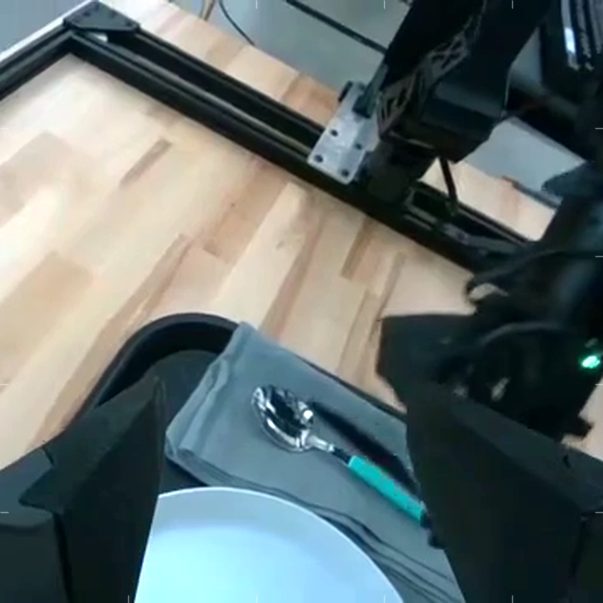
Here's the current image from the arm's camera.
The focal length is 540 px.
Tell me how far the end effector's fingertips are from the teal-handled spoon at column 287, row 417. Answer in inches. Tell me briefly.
It's 11.6 inches.
